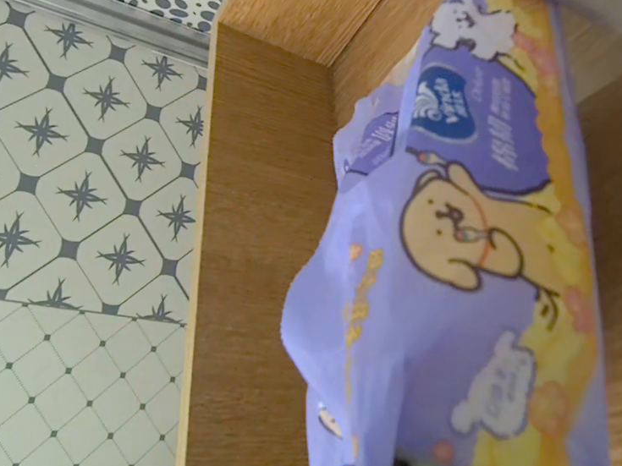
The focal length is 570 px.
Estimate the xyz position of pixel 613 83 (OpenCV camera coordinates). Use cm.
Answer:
(9.8, -4.5, 17.0)

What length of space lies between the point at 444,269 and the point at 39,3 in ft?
2.313

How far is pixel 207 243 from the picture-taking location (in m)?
0.272

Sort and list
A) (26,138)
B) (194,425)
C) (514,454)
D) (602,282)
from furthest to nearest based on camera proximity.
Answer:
(26,138)
(194,425)
(602,282)
(514,454)

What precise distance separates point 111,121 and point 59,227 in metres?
0.133

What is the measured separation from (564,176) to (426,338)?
54 millimetres

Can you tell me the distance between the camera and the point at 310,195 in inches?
12.33

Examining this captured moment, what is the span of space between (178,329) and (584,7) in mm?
642

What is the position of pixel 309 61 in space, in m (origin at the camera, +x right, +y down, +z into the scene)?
(0.000, -0.104, 0.356)

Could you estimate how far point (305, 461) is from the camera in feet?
0.839

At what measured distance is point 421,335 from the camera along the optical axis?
9.8 cm

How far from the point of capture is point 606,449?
0.106m

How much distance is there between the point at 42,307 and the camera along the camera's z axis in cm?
65.9

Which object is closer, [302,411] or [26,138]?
[302,411]

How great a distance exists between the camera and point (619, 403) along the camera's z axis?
15.5 cm

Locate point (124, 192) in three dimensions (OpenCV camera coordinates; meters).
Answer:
(-0.220, -0.050, 0.713)

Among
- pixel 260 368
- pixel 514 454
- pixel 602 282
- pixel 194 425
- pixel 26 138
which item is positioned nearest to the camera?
pixel 514 454

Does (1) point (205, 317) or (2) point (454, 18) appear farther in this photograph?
(1) point (205, 317)

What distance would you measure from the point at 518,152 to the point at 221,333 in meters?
0.172

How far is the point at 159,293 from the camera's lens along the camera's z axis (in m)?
0.716

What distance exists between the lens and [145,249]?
0.717 metres

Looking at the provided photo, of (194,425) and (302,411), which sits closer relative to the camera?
(194,425)

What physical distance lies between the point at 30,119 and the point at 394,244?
2.201 ft
